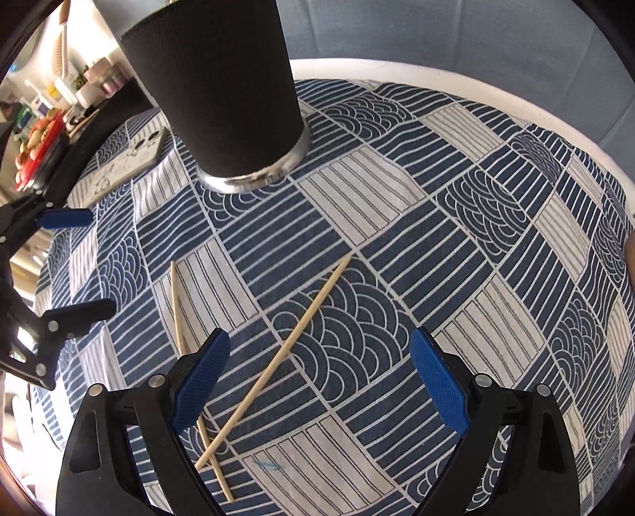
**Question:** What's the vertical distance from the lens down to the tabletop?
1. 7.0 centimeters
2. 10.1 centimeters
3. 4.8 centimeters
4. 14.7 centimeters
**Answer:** 4. 14.7 centimeters

